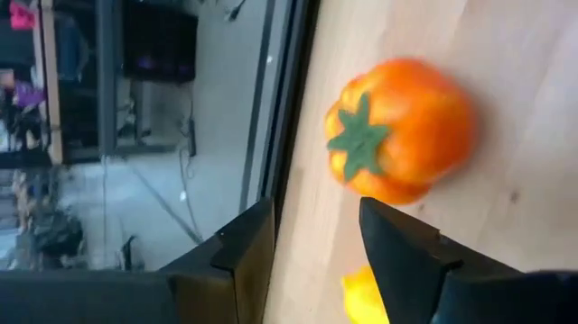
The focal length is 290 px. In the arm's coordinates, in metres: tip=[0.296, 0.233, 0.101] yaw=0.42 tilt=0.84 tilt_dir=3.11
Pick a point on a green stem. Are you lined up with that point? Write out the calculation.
Green stem: pixel (360, 140)
Where the gripper would land if lowered straight down: (429, 192)
Gap right in the picture ≈ -0.012 m
Gap up in the picture ≈ 0.030 m
Picture right, in the arm's axes = (cos(yaw), sin(yaw)) = (cos(0.42), sin(0.42)) = (0.913, 0.408)
Picture up, in the arm's axes = (-sin(yaw), cos(yaw)) = (-0.408, 0.913)
Move = gap right × picture right + gap up × picture up = -0.012 × (0.913, 0.408) + 0.030 × (-0.408, 0.913) = (-0.023, 0.022) m
Goal = tip + move = (0.296, 0.233) + (-0.023, 0.022) = (0.273, 0.255) m
Length of the move = √((-0.023)² + 0.022²) = 0.032 m
Lined up (within 0.02 m)? 0.032 ≥ 0.02, so no
